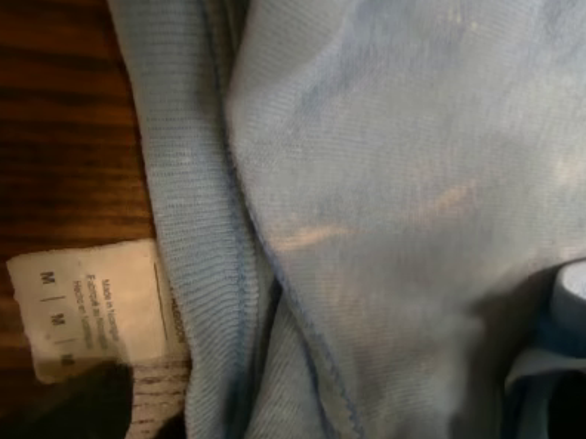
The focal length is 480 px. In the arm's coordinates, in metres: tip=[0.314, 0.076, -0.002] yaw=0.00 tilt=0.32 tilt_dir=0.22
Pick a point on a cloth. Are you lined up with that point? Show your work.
Cloth: at (494, 114)
Where the gripper would land: (327, 369)
Error right in the picture ≈ 0.036 m
Error up in the picture ≈ 0.050 m
Picture right, in the arm's axes = (cos(yaw), sin(yaw)) = (cos(0.00), sin(0.00)) = (1.000, 0.000)
Picture up, in the arm's axes = (-sin(yaw), cos(yaw)) = (0.000, 1.000)
Move = error right × picture right + error up × picture up = 0.036 × (1.000, 0.000) + 0.050 × (0.000, 1.000) = (0.036, 0.050) m
New position = tip + move = (0.314, 0.076) + (0.036, 0.050) = (0.350, 0.126) m
Length of the move = √(0.036² + 0.050²) = 0.062 m
Lined up (within 0.02 m)? 0.062 ≥ 0.02, so no
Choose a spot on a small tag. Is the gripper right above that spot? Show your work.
Small tag: at (91, 291)
Where the gripper would land: (327, 369)
Error right in the picture ≈ -0.043 m
Error up in the picture ≈ 0.021 m
Picture right, in the arm's axes = (cos(yaw), sin(yaw)) = (cos(0.00), sin(0.00)) = (1.000, 0.000)
Picture up, in the arm's axes = (-sin(yaw), cos(yaw)) = (0.000, 1.000)
Move = error right × picture right + error up × picture up = -0.043 × (1.000, 0.000) + 0.021 × (0.000, 1.000) = (-0.043, 0.021) m
New position = tip + move = (0.314, 0.076) + (-0.043, 0.021) = (0.271, 0.097) m
Length of the move = √((-0.043)² + 0.021²) = 0.048 m
Lined up (within 0.02 m)? 0.048 ≥ 0.02, so no
